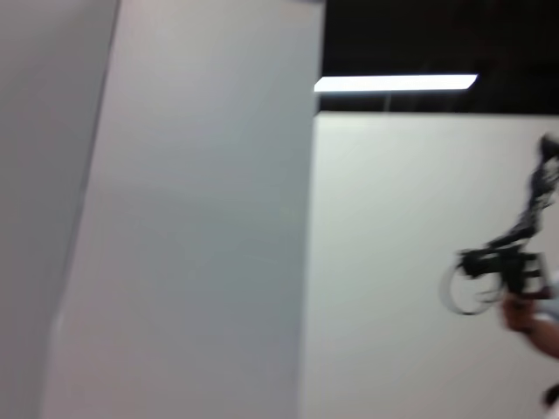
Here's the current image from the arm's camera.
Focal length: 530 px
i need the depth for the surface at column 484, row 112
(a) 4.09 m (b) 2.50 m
a
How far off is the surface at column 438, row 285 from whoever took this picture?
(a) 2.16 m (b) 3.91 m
a
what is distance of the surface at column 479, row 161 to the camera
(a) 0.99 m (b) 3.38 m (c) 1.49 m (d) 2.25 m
d
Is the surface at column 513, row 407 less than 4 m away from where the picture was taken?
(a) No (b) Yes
b
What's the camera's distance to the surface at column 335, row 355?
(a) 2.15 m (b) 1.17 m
a
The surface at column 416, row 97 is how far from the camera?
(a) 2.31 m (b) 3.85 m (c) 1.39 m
b
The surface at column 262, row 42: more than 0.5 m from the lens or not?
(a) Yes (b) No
a
